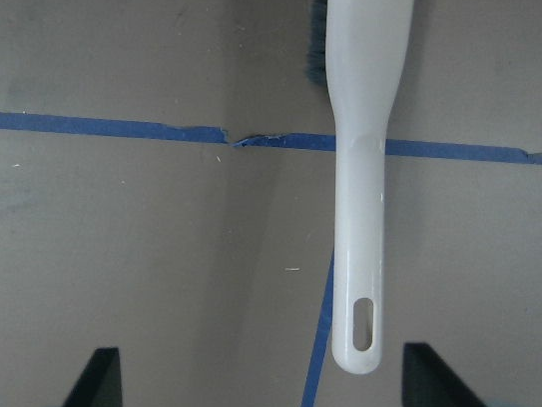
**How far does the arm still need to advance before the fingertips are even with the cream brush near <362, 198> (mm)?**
68 mm

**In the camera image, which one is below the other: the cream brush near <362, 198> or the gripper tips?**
the gripper tips

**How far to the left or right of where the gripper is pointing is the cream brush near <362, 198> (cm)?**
5.4 cm to the right

